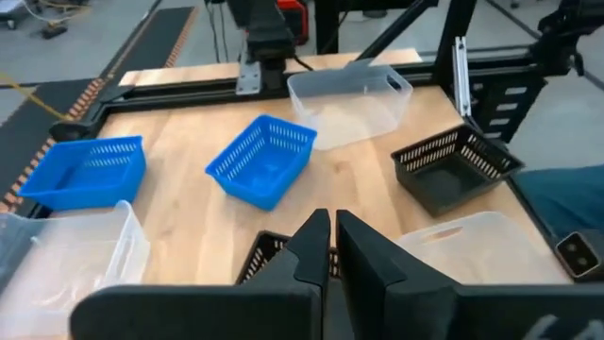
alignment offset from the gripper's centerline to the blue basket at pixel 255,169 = 0.09 m to the left, then 0.12 m down.
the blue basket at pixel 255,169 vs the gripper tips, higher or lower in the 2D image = Higher.
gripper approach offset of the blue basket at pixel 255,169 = 0.39 m.
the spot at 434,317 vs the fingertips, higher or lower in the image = Lower.
